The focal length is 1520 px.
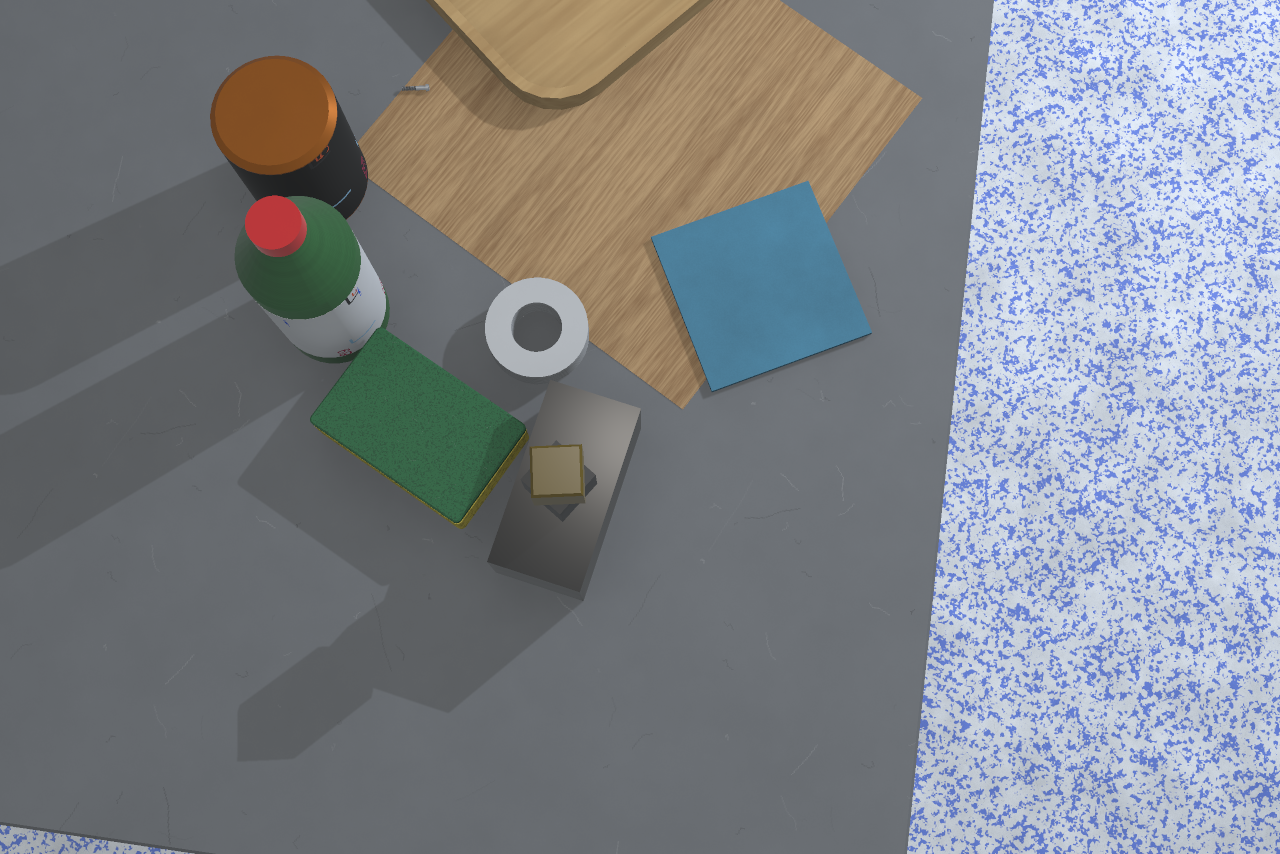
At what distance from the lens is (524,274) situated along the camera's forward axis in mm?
975

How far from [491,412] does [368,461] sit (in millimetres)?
80

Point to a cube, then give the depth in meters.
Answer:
(557, 474), 0.832 meters

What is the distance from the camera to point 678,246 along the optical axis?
0.975 metres

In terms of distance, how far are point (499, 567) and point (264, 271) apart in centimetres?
21.6

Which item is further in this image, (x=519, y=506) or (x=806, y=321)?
(x=806, y=321)

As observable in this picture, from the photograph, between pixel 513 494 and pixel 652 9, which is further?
pixel 652 9

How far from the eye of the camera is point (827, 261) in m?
0.972

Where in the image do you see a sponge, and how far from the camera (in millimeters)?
(420,427), 923 millimeters

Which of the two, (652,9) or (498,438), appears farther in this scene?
(652,9)

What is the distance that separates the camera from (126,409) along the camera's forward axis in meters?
0.958

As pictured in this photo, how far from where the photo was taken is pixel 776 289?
3.178 feet

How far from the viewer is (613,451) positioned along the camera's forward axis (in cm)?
89.5

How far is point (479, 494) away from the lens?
0.917 metres

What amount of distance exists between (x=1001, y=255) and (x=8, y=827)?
1.222 m

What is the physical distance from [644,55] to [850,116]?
0.142 metres

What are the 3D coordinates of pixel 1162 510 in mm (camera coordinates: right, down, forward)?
(562, 90, 1634)

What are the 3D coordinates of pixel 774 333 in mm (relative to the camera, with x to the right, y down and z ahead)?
(85, -59, 963)

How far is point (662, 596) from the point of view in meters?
0.933
